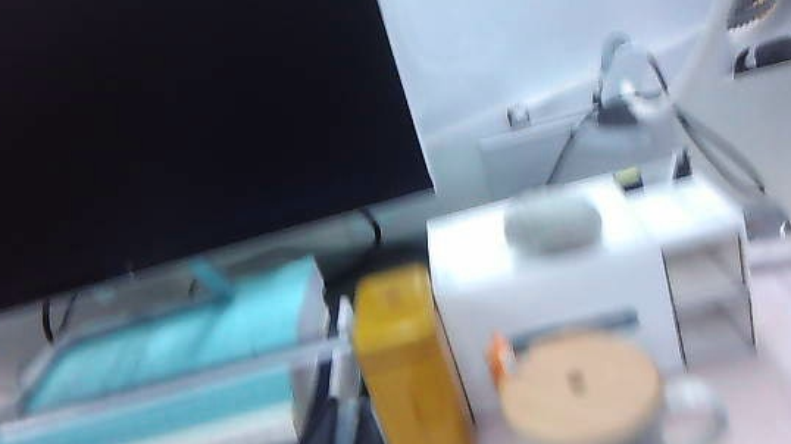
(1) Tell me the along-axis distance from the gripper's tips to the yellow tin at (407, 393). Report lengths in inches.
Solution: 9.7 inches
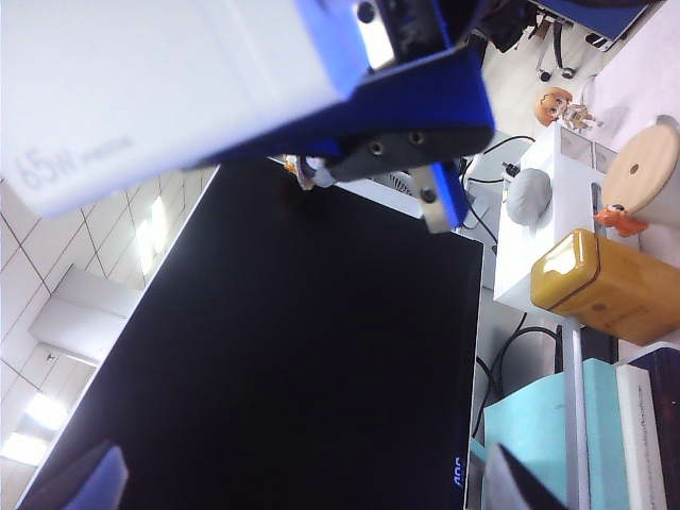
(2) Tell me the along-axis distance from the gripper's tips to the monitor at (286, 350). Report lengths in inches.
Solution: 10.5 inches
